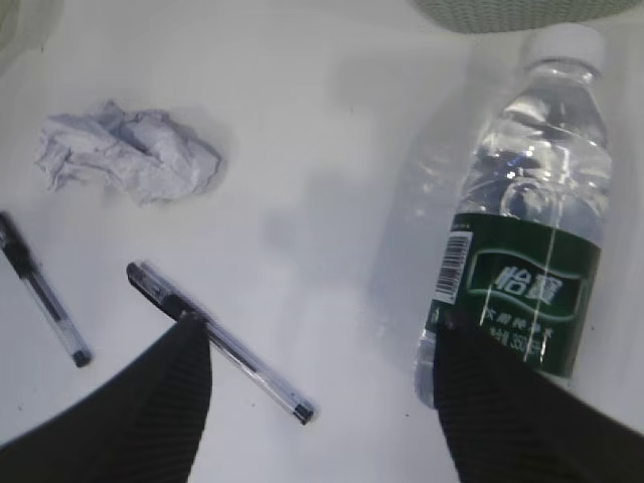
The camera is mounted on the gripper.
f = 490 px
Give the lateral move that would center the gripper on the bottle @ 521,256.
8.0 centimetres right
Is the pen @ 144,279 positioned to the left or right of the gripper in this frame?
Left
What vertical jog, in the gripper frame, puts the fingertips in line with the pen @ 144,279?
9.0 centimetres down
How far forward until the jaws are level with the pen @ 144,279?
17.5 centimetres
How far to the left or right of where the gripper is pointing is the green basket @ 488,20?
9.3 centimetres right
